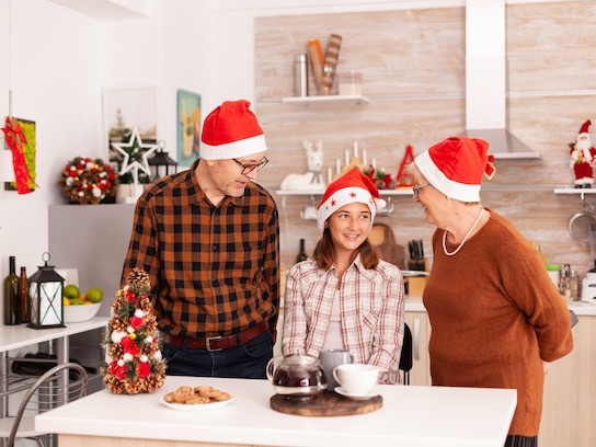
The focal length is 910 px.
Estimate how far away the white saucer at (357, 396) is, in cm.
226.0
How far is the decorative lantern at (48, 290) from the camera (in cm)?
392.8
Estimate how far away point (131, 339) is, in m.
2.416
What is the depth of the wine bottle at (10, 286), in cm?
407.8
